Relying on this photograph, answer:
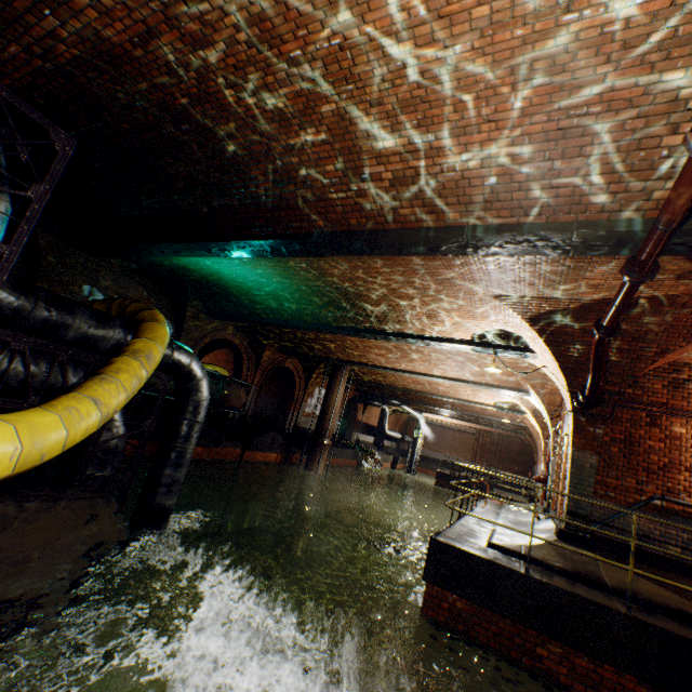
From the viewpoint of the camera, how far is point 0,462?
6.62 feet

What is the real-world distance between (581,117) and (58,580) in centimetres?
556

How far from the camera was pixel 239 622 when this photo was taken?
438 inches

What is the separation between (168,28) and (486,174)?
367 centimetres

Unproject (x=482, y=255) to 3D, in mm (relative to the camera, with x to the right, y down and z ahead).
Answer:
(2006, -1324, 5074)

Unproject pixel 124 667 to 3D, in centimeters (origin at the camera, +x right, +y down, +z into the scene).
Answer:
(-130, 189, 203)

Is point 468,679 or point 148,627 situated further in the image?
point 468,679

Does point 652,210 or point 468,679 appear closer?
point 652,210

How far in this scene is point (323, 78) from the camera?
11.8 ft

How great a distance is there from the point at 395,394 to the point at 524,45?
22806 millimetres

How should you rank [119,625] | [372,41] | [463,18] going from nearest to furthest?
[119,625], [463,18], [372,41]

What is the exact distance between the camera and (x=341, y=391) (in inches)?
741

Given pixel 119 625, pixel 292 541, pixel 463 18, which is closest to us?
pixel 119 625

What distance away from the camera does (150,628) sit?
7.07ft

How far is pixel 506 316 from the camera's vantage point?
775 centimetres

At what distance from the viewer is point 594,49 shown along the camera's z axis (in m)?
2.77

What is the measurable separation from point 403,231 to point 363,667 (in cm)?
1218

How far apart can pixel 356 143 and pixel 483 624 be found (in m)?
7.22

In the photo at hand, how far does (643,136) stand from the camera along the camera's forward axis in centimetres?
321

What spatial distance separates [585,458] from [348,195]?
7.01 m

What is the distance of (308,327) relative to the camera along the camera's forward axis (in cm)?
1175

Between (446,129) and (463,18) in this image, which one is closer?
(463,18)

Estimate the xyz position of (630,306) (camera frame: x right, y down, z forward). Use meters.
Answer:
(5.06, -0.70, 6.15)
